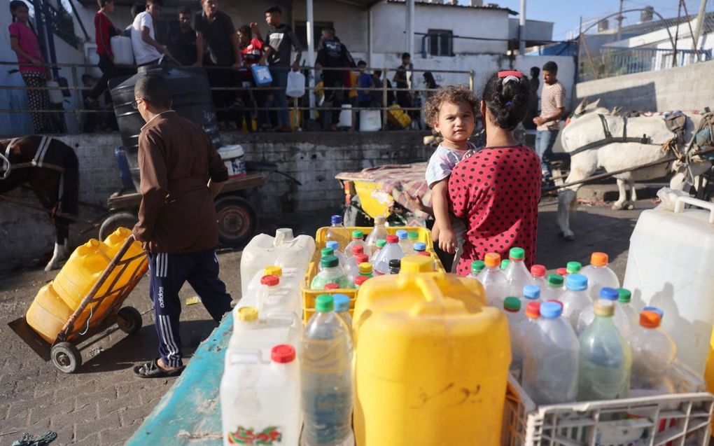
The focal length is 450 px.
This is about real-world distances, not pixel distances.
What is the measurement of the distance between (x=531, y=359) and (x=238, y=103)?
26.9 feet

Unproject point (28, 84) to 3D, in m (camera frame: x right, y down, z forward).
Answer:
(-5.68, -2.39, 7.86)

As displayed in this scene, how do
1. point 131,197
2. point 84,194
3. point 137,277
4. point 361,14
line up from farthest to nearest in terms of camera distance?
1. point 361,14
2. point 84,194
3. point 131,197
4. point 137,277

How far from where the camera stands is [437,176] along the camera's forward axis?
2.34 m

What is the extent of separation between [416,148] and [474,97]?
6.61 m

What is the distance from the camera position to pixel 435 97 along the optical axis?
8.52 feet

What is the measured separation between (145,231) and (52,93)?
7.07m

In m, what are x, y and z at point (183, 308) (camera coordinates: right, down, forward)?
(-1.88, 0.93, 4.94)

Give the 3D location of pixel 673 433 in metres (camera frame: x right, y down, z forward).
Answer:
(0.83, 0.55, 1.20)

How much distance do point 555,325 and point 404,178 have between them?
3385 mm

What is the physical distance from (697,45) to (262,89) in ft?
45.1

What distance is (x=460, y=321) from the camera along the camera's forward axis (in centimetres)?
112

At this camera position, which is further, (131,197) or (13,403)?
(131,197)

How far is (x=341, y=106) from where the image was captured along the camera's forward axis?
9.53m

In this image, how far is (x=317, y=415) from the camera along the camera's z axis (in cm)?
131

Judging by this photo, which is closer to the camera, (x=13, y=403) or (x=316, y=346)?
(x=316, y=346)

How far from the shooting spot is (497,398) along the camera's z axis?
1.18 m

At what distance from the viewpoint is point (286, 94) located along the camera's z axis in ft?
28.6

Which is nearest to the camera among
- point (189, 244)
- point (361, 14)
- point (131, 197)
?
point (189, 244)

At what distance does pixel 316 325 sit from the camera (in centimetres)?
134

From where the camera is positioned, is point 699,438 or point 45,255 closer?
point 699,438

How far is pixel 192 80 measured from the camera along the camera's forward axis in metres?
5.84

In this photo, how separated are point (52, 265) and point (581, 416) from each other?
711 centimetres
